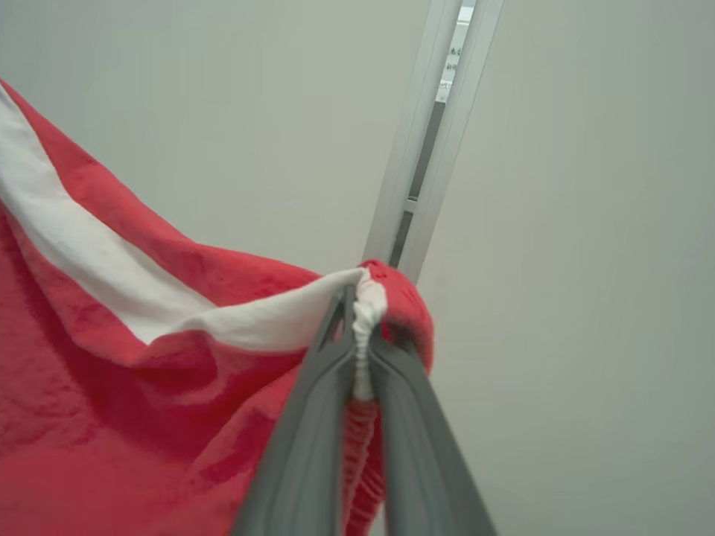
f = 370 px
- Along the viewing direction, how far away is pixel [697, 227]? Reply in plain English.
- Close to 39.6 centimeters.
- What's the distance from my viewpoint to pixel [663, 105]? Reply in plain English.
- It's about 39.9 centimeters away.
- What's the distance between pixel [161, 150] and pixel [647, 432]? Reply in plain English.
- The distance is about 80.4 centimeters.
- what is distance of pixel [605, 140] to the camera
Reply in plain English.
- 42.0 centimeters or so.
